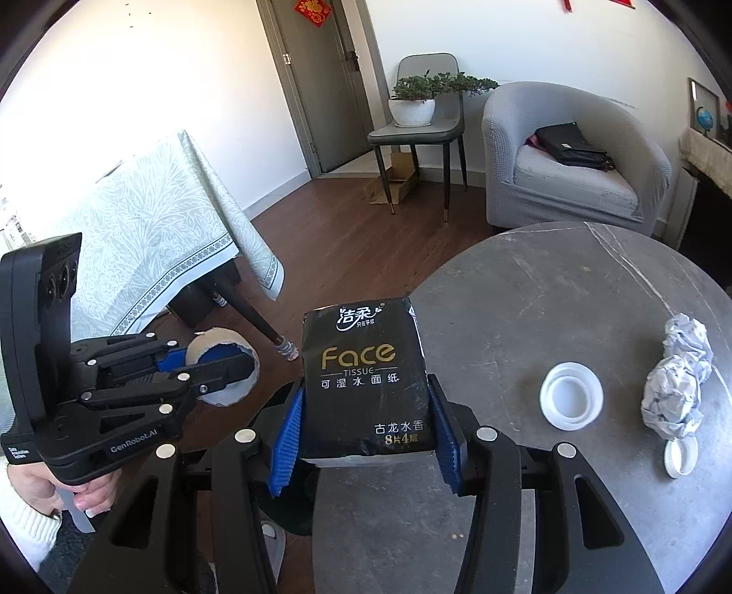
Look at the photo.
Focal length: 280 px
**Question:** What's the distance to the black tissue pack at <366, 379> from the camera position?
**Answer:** Approximately 10.6 cm

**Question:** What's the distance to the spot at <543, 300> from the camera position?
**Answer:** Approximately 18.1 cm

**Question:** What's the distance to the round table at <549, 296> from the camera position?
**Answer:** Approximately 18.2 cm

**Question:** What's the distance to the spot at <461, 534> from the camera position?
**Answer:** Approximately 9.6 cm

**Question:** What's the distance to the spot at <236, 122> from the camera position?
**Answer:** Approximately 145.4 cm

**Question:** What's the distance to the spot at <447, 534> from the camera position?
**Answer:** Approximately 9.7 cm

